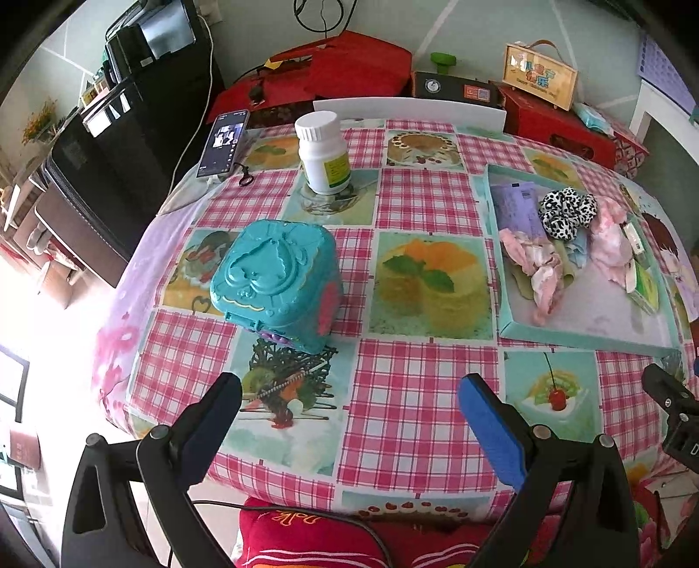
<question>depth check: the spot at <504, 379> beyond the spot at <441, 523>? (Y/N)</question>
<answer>Y</answer>
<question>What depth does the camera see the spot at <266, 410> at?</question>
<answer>about 203 mm</answer>
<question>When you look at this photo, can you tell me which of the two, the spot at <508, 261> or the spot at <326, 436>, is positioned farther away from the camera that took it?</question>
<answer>the spot at <508, 261></answer>
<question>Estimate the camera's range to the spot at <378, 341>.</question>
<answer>about 225 mm</answer>
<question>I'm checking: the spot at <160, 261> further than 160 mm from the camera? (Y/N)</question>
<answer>Y</answer>
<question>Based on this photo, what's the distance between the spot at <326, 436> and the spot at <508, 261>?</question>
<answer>about 235 mm</answer>
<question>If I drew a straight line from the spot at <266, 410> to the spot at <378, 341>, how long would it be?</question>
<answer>about 112 mm</answer>
